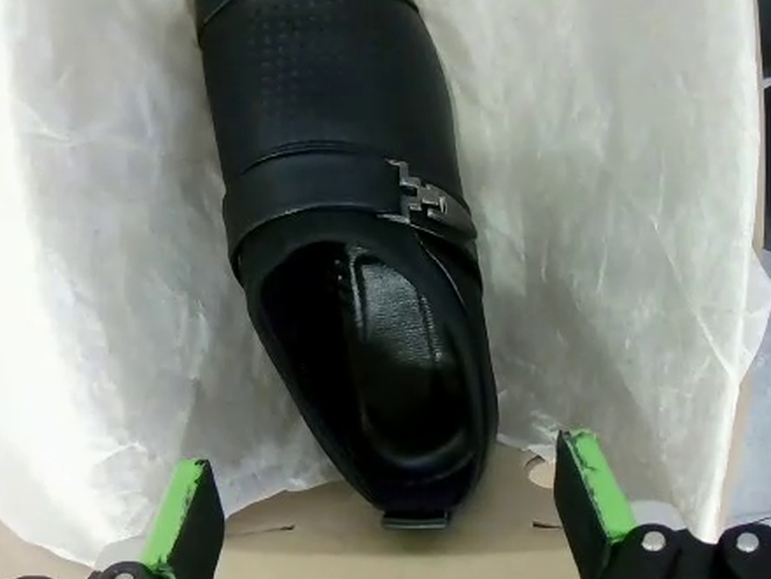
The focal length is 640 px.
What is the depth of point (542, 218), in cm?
27.9
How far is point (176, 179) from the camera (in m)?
0.218
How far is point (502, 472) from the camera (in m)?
0.268
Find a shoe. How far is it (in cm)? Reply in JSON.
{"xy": [339, 169], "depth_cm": 19.3}
